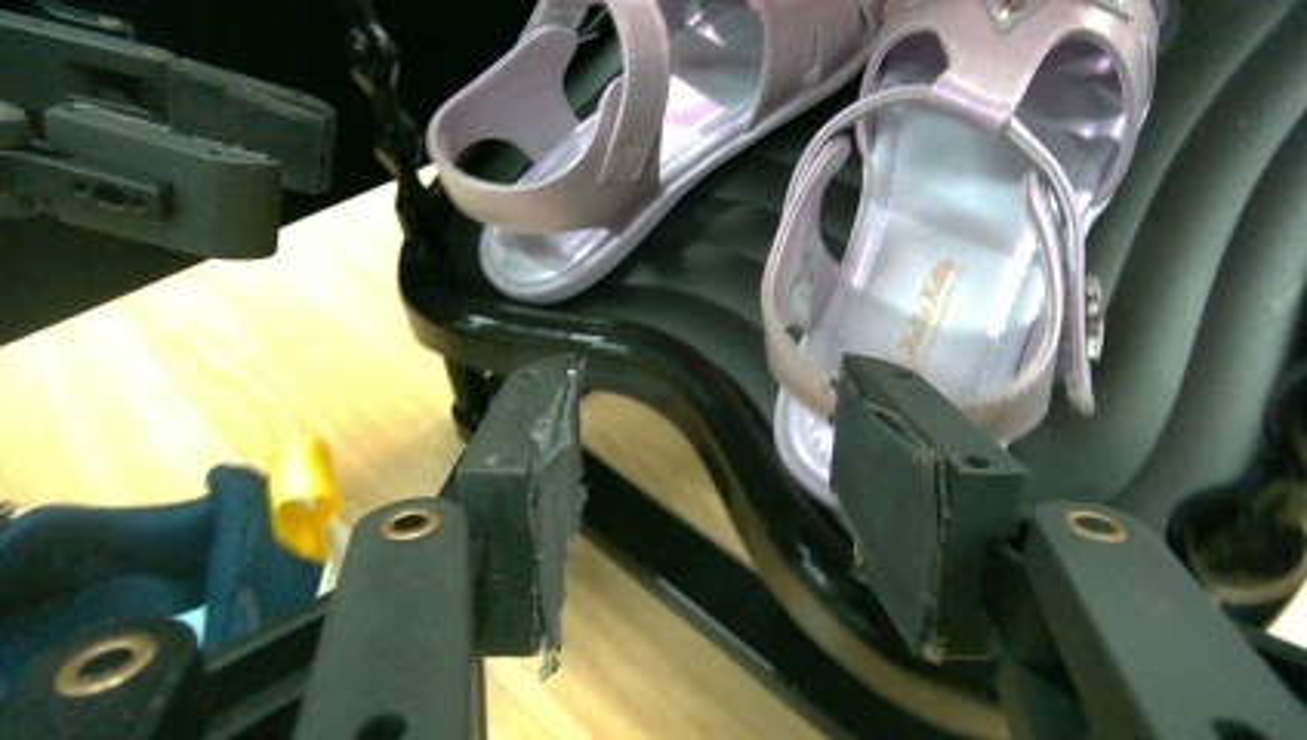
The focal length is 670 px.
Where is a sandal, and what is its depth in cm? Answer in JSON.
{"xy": [997, 195], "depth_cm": 17.0}
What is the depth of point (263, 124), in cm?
16.6
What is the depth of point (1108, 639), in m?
0.053
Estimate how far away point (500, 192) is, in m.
0.185
